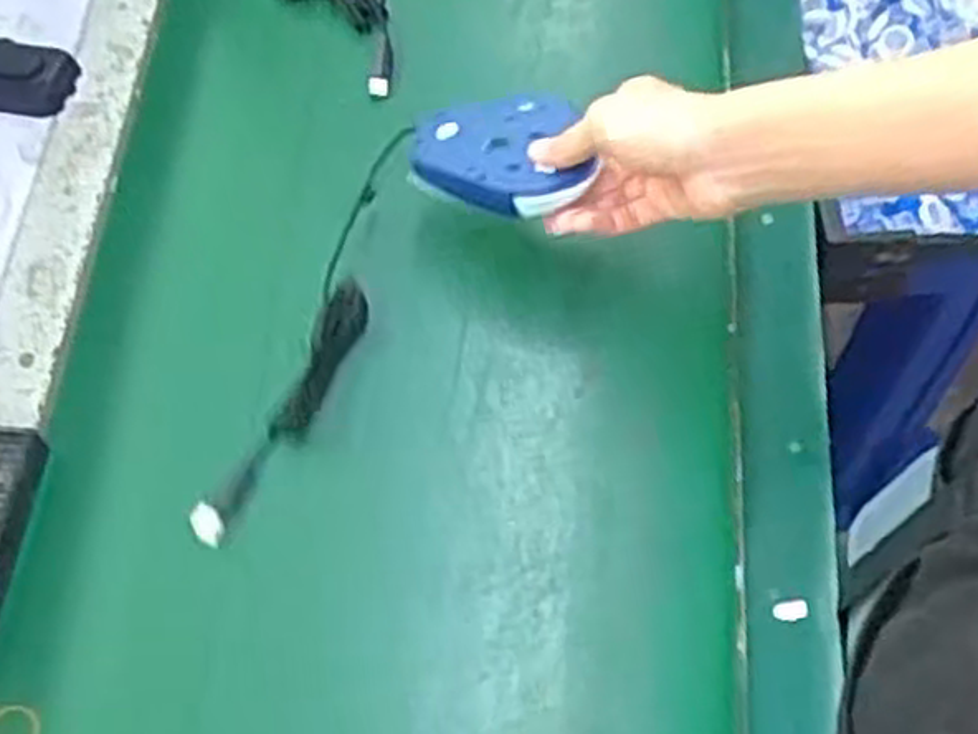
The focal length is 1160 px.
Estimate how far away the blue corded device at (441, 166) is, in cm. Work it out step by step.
Edges: (196, 537), (590, 160)
Physical size ~ 30.9 cm
Size in the image = sqrt((590 - 196)**2 + (537 - 160)**2) = 545 px
Distance = focal length * physical size / size in the image = 1160 * 30.9 / 545 = 65.8 cm
